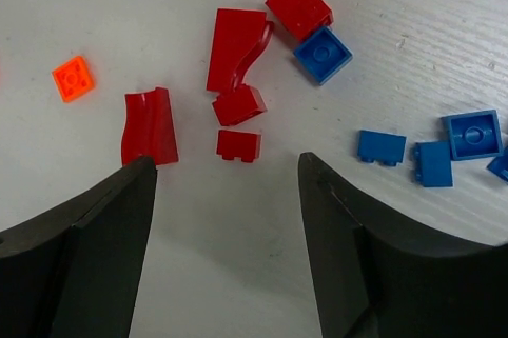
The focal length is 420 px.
If this image were mirrored top-to-bottom, would the small blue brick at [321, 54] then be to the right or left of the small orange brick at [74, 79]?

right

If the small blue brick at [321, 54] is struck on the side facing away from the small orange brick at [74, 79], which way does it get knocked from the camera's view, left or right?

left

